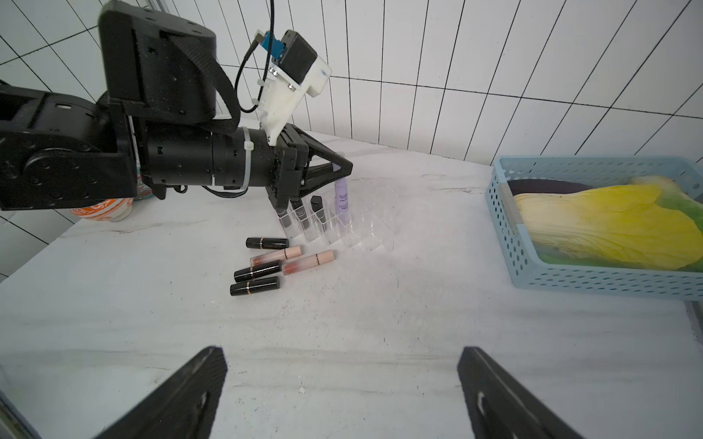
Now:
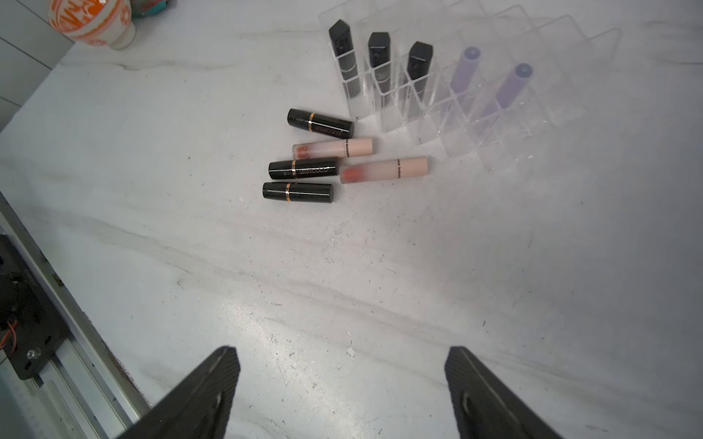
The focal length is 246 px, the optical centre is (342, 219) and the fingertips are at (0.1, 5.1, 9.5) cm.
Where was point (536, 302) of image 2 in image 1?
[409, 317]
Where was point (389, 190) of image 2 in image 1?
[314, 273]
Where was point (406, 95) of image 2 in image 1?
[314, 220]
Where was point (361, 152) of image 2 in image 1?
[294, 255]
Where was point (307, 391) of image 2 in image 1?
[271, 437]
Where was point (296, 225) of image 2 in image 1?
[255, 309]
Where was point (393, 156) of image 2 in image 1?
[313, 253]
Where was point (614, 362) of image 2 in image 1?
[457, 340]
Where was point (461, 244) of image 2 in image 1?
[362, 295]
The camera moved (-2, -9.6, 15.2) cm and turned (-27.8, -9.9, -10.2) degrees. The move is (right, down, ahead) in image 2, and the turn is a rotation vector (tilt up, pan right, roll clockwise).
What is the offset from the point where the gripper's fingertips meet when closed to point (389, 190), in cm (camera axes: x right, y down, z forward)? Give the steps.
Same point in image 1: (314, 273)
Lens distortion: small, but non-square pixels can throw off triangulation
Estimated depth ≈ 27.2 cm
Right of the camera ≈ 5.3 cm
Down from the camera ≈ -3.0 cm
Offset = (right, down, depth) - fingertips = (5.3, -3.0, 27.2) - (0.1, 5.1, 9.5) = (5.2, -8.1, 17.7) cm
Would closing now pinch that exact spot? no
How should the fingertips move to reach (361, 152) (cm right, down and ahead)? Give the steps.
Same point in image 1: (294, 255)
Lens distortion: small, but non-square pixels can throw off triangulation
Estimated depth ≈ 27.4 cm
Right of the camera ≈ 2.2 cm
Down from the camera ≈ -6.9 cm
Offset = (right, down, depth) - fingertips = (2.2, -6.9, 27.4) - (0.1, 5.1, 9.5) = (2.1, -12.0, 17.9) cm
Would closing now pinch that exact spot? no
